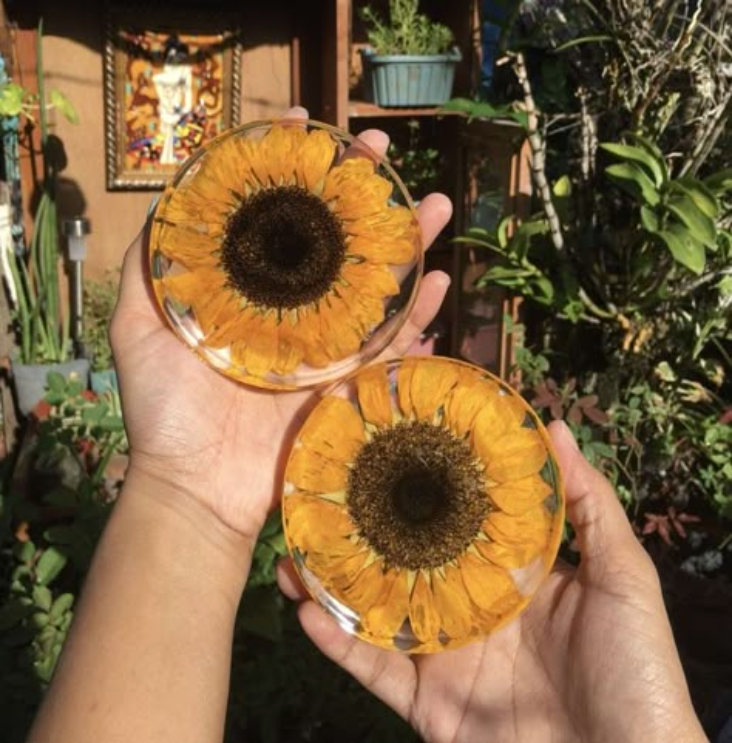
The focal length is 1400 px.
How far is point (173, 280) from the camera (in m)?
1.582
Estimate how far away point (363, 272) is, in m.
1.589
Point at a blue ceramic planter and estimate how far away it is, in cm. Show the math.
Location: (408, 78)
Opposite edges: (363, 79), (454, 76)
Size in pixels = √((454 − 363)² + (79 − 76)²) = 91 px
Real size ≈ 17.9 cm
Distance = focal length × real size / size in pixels = 1400 × 17.9 / 91 = 275.4 cm
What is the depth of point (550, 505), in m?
1.529
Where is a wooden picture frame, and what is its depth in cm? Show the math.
Location: (166, 90)
Opposite edges: (132, 189), (193, 11)
Size in pixels = √((193 − 132)² + (189 − 11)²) = 188 px
Real size ≈ 39.3 cm
Distance = focal length × real size / size in pixels = 1400 × 39.3 / 188 = 292.7 cm
